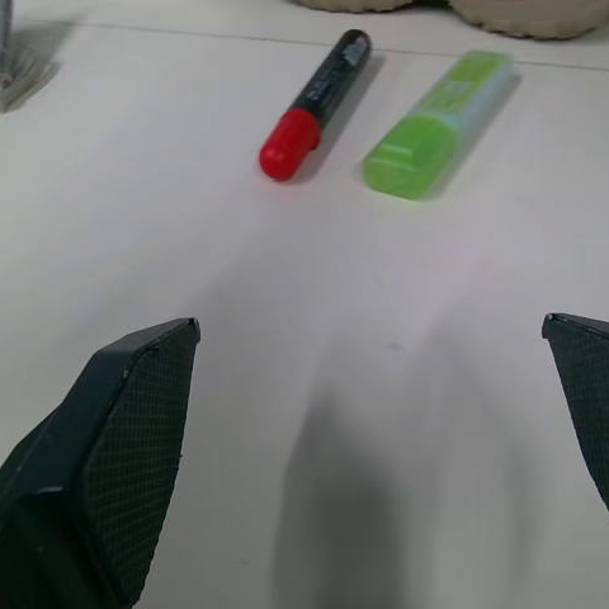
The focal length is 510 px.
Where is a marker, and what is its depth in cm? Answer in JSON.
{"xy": [296, 136], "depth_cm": 20.6}
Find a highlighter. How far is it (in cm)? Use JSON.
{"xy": [409, 161], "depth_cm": 18.8}
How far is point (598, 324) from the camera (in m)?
0.089
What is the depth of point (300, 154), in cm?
20.6
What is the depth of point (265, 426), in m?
0.136
